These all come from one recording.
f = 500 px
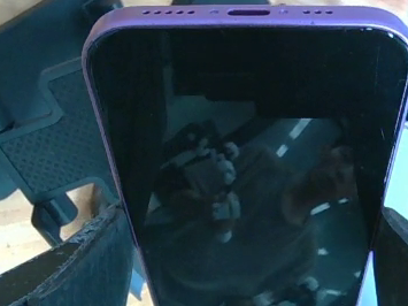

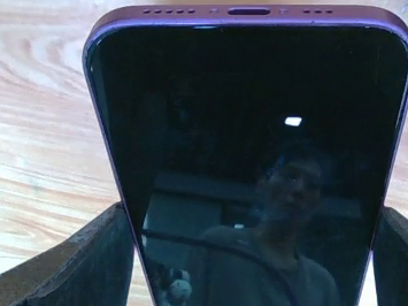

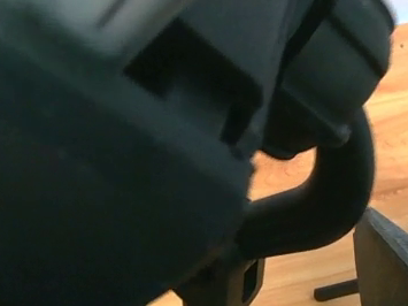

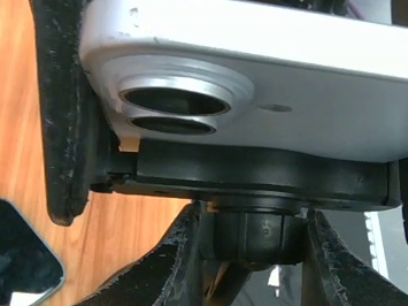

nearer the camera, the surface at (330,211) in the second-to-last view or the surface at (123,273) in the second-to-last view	The surface at (123,273) in the second-to-last view.
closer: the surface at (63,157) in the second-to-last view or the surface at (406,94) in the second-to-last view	The surface at (63,157) in the second-to-last view.
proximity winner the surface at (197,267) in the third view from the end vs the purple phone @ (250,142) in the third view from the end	The purple phone @ (250,142) in the third view from the end.
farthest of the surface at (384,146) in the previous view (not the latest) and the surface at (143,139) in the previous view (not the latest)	The surface at (384,146) in the previous view (not the latest).
